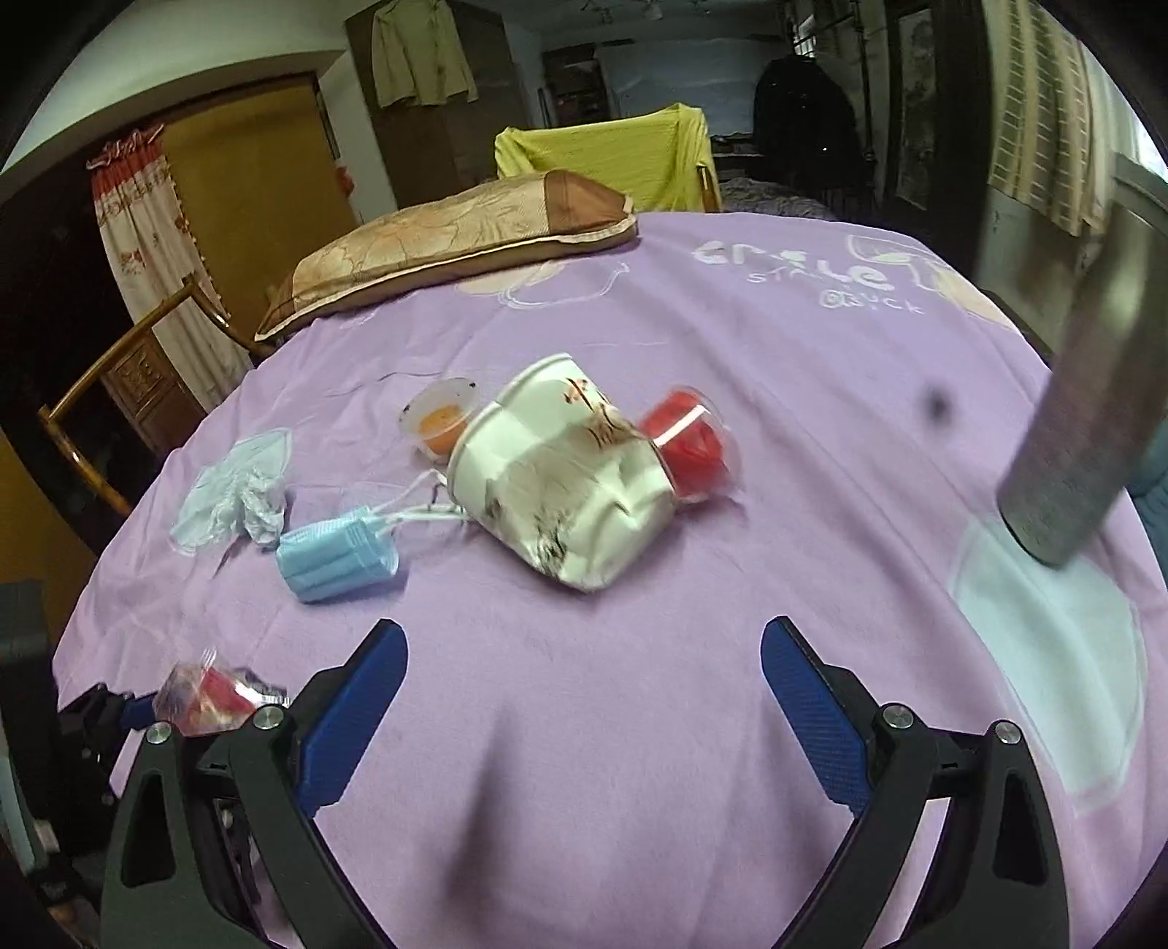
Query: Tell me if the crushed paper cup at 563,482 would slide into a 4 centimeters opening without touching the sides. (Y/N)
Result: N.
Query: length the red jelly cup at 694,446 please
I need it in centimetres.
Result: 4.6
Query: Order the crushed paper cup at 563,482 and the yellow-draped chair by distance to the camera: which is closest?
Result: crushed paper cup
